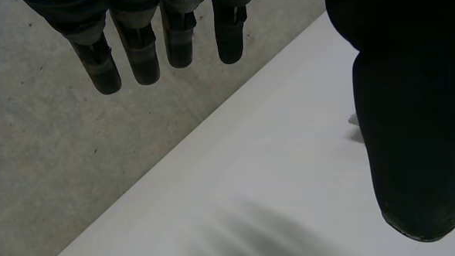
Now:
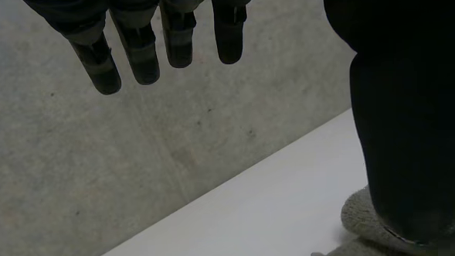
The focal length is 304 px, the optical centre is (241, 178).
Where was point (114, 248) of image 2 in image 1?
[141, 179]
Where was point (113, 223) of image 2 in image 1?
[133, 155]
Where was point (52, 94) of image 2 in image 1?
[30, 24]
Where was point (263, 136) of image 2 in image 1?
[262, 38]
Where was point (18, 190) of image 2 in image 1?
[29, 137]
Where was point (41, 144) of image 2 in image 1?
[37, 84]
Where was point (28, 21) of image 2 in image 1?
out of view
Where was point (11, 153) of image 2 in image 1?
[10, 99]
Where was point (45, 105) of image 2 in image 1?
[26, 39]
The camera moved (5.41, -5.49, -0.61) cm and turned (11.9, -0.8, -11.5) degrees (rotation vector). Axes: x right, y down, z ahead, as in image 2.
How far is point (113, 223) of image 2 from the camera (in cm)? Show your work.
Match in image 1: (133, 155)
Lens distortion: small
With the camera's turn undone = (133, 155) rotated by (-11.9, 0.8, 11.5) degrees = (138, 197)
Disparity in y = 197 − 223 = -26 px
Pixels from centre = 197 − 178 = 19 px
Depth = (focal length × move down − pixels from centre × move ahead) / disparity = (304 × (-5.49) − 19 × (-0.61)) / (-26) = (-1668.96 − (-11.59)) / (-26) = -1657.37 / (-26) = 63.7 cm
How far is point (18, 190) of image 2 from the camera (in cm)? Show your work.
Match in image 1: (29, 137)
Lens distortion: small
With the camera's turn undone = (29, 137) rotated by (-11.9, 0.8, 11.5) degrees = (45, 160)
Disparity in y = 160 − 190 = -30 px
Pixels from centre = 160 − 178 = -18 px
Depth = (focal length × move down − pixels from centre × move ahead) / disparity = (304 × (-5.49) − (-18) × (-0.61)) / (-30) = (-1668.96 − 10.98) / (-30) = -1679.94 / (-30) = 56.0 cm
